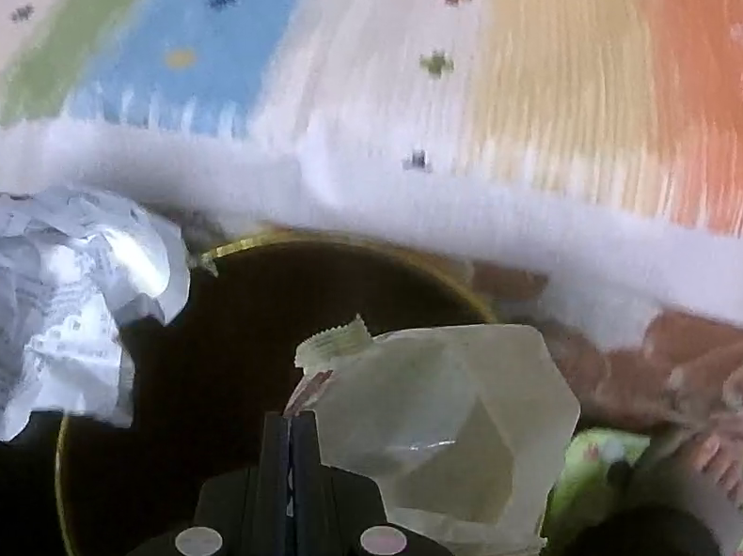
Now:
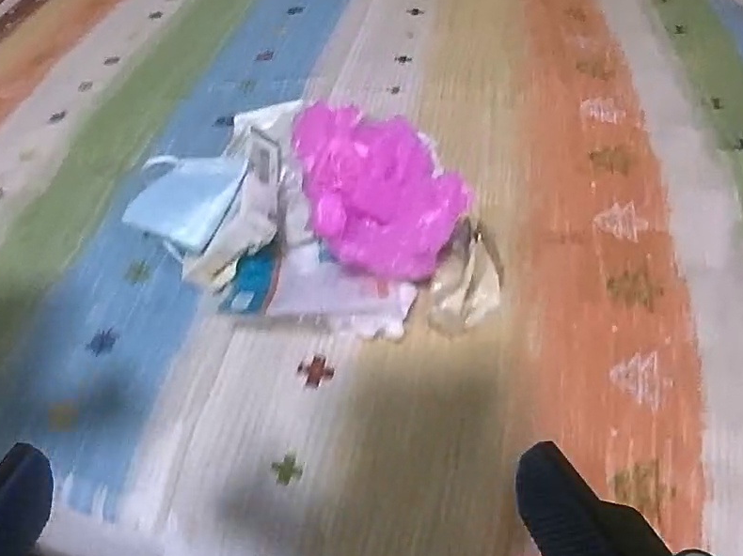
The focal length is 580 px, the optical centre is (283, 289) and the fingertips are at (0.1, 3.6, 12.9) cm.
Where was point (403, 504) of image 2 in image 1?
[560, 98]
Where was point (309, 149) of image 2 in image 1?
out of view
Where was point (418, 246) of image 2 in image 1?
out of view
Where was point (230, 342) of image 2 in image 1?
out of view
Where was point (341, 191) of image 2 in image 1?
out of view
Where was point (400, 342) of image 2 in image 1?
out of view
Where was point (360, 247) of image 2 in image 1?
out of view
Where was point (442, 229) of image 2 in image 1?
out of view
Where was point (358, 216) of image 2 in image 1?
out of view
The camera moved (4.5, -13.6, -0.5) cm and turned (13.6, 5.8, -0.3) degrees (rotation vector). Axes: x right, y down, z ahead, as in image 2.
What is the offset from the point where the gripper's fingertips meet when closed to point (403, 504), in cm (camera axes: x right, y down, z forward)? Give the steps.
Same point in image 1: (560, 98)
Lens distortion: too large to triangulate
Estimated depth ≈ 27.0 cm
Right of the camera ≈ 6.0 cm
Down from the camera ≈ 10.7 cm
From the fingertips = (right, down, depth) − fingertips = (6.0, 10.7, 27.0) − (0.1, 3.6, 12.9) = (5.9, 7.1, 14.1) cm
Between the fingers? no
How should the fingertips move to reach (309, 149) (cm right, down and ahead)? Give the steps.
Same point in image 1: out of view, so can't triangulate
Estimated depth ≈ 31.2 cm
Right of the camera ≈ 1.5 cm
Down from the camera ≈ -7.7 cm
From the fingertips = (right, down, depth) − fingertips = (1.5, -7.7, 31.2) − (0.1, 3.6, 12.9) = (1.4, -11.3, 18.3) cm
Between the fingers? no
